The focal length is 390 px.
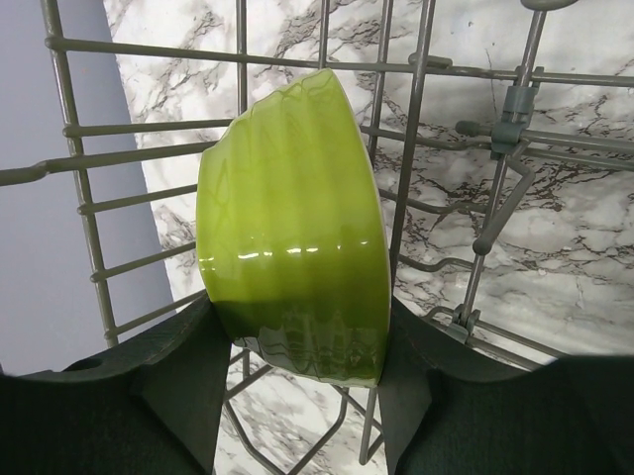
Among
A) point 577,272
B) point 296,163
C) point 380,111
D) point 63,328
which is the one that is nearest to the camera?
point 296,163

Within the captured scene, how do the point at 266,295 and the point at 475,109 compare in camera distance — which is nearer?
the point at 266,295

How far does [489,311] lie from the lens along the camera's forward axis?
0.226m

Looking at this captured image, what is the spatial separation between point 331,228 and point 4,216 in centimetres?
41.4

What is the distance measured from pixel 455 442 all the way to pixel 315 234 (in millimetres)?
53

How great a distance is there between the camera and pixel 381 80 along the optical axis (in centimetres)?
22.1

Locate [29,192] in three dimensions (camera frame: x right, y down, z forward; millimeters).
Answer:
(-292, -50, 385)

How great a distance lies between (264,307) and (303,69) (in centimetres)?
20.7

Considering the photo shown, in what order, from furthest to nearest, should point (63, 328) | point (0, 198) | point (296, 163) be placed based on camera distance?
point (63, 328) → point (0, 198) → point (296, 163)

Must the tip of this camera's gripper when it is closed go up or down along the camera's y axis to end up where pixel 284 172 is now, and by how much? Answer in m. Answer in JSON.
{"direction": "up", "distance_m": 0.037}

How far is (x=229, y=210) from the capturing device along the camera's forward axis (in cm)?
10.7

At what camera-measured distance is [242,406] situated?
0.428 meters

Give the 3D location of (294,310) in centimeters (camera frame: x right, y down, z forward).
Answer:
(-0.7, 1.8, 10.3)

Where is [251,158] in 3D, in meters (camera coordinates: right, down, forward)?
(-0.019, -0.023, 0.108)

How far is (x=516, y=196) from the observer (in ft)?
0.391

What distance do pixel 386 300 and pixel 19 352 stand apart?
434mm

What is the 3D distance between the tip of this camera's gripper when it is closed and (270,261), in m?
0.052

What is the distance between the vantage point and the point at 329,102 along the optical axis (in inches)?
4.17

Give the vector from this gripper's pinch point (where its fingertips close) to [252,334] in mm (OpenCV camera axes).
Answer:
(-14, 9, -33)

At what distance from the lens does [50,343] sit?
1.316 ft

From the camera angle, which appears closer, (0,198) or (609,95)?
(609,95)

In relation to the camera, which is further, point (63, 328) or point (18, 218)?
point (63, 328)

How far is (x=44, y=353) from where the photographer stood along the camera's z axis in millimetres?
398

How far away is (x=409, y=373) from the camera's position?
0.083m

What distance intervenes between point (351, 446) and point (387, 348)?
271 millimetres

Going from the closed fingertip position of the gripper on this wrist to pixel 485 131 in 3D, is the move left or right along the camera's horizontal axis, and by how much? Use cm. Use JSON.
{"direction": "right", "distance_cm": 7.7}

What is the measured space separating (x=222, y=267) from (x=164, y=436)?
44mm
